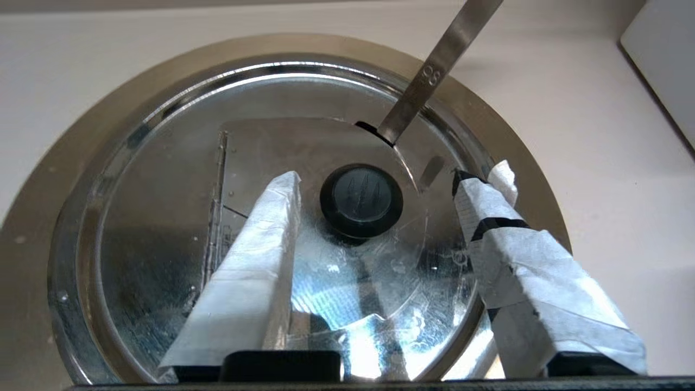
Depth estimate for the spot at pixel (511, 134), please. Answer in mm.
Answer: 227
How much more remote from the camera is the spot at pixel (210, 48) than the spot at pixel (209, 201)? Answer in mm.
Answer: 48
Let me know whether the spot at pixel (67, 199) is farther from the camera than 100 mm.
Answer: yes
How far is the spot at pixel (326, 343) from me, looking through this camera? Answer in mm.
Answer: 161
Which is nearer to us in this shot, the spot at pixel (583, 281) or the spot at pixel (105, 80)?
Answer: spot at pixel (583, 281)
